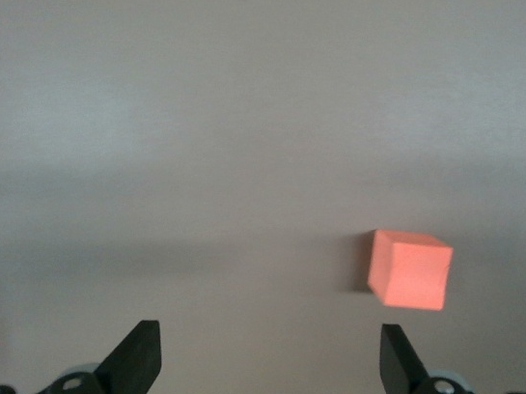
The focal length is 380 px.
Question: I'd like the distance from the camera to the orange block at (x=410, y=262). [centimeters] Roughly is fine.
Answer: 35 centimeters.

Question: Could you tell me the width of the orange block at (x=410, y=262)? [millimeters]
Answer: 77 millimeters.

